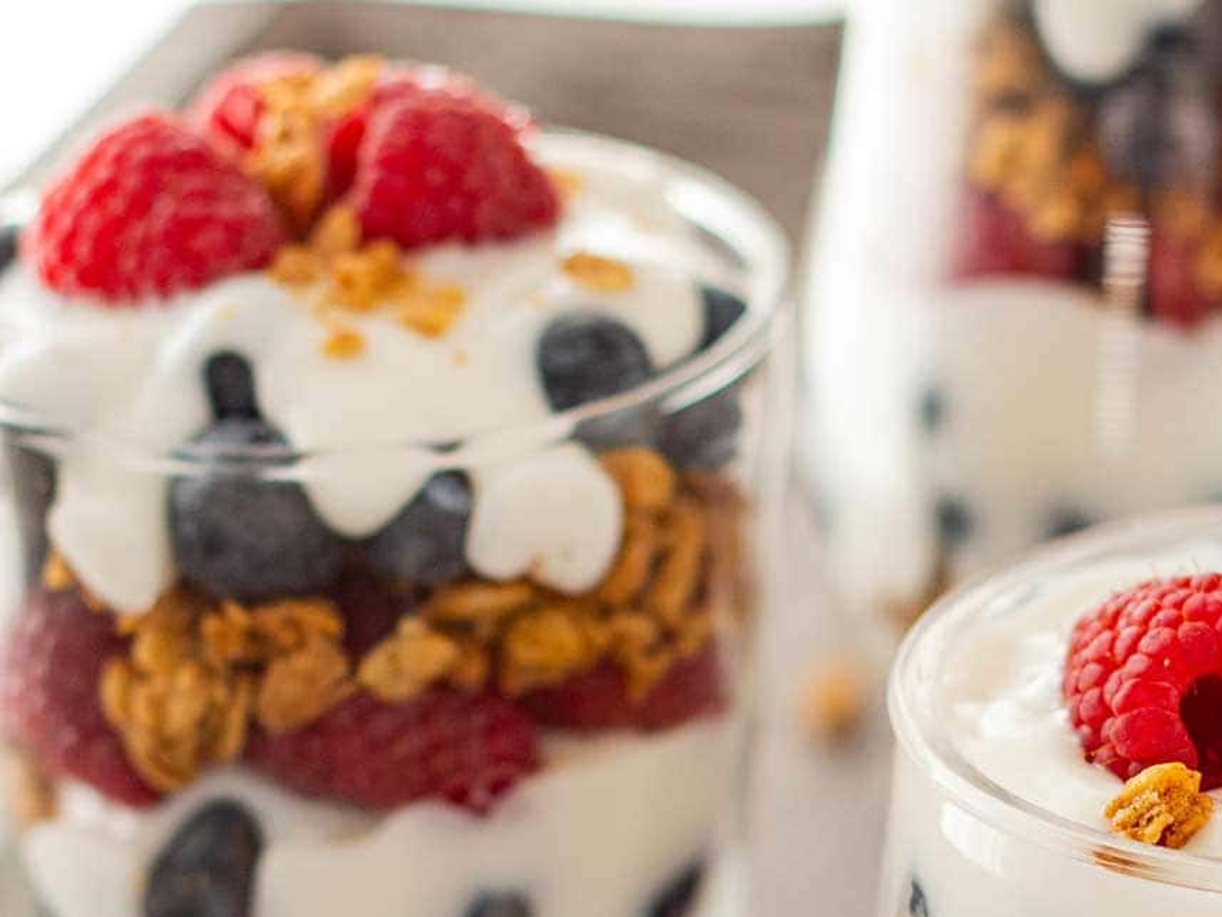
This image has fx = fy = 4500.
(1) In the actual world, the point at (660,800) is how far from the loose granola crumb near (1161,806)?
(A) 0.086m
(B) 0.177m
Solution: (A)
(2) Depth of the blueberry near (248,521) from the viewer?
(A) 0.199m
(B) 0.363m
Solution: (B)
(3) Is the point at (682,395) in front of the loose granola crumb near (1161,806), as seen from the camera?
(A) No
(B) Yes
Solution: (A)
